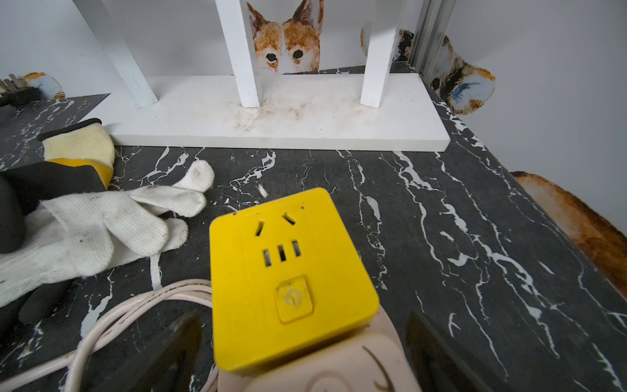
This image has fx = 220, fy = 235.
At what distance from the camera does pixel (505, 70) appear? About 28.3 cm.
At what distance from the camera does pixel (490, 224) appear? About 19.2 cm.
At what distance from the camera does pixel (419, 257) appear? About 17.8 cm.
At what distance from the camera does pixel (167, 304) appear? About 16.5 cm.
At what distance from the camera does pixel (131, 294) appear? About 17.2 cm.
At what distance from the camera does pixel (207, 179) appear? About 22.4 cm.
